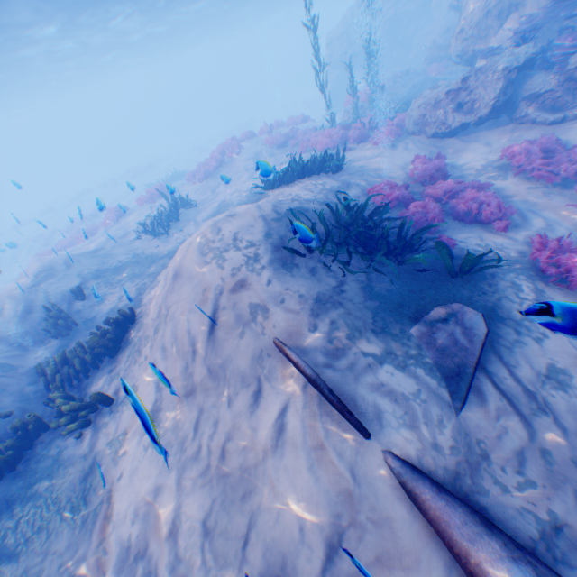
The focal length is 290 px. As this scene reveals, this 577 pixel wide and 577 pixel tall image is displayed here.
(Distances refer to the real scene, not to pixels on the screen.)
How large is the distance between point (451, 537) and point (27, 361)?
10.4 meters

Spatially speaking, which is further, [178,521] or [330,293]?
[330,293]

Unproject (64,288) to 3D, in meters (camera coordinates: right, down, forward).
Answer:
(-8.01, -0.02, 10.31)

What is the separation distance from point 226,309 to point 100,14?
1188 inches

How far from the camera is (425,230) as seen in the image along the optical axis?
21.4 ft

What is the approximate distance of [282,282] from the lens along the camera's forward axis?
220 inches

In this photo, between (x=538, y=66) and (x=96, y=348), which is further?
(x=538, y=66)

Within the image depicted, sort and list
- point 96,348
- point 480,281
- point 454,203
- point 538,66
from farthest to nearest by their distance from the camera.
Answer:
point 538,66 → point 454,203 → point 96,348 → point 480,281

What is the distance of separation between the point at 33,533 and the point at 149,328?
3815 mm

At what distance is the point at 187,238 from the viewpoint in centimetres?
1280

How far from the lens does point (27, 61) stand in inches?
1043

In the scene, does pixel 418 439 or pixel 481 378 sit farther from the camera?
pixel 481 378

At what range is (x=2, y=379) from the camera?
719cm

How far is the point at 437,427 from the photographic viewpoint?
3875 mm

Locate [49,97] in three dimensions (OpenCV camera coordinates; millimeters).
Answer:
(-39203, -31229, 47250)

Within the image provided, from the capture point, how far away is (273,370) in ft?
15.5

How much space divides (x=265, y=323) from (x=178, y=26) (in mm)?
43795

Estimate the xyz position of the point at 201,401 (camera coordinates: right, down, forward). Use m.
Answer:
(-1.51, 1.97, 5.02)

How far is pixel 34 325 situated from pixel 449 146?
1558 centimetres

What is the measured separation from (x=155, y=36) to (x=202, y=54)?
35553 mm

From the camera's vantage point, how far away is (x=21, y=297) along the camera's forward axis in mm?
9688

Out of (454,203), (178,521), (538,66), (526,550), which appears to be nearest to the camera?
(526,550)

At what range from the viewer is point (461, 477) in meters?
3.56
